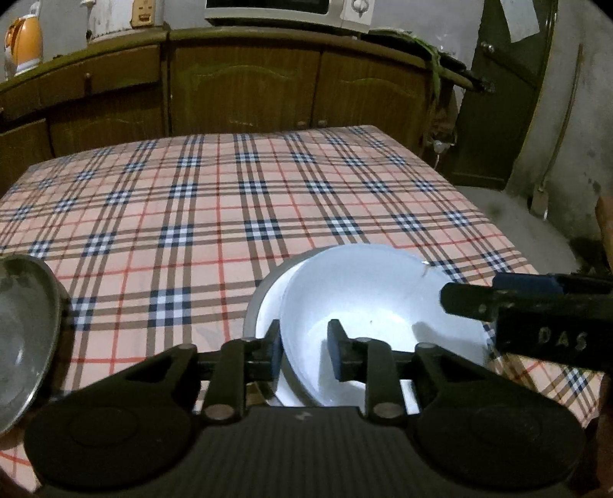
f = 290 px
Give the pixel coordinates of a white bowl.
[376, 307]
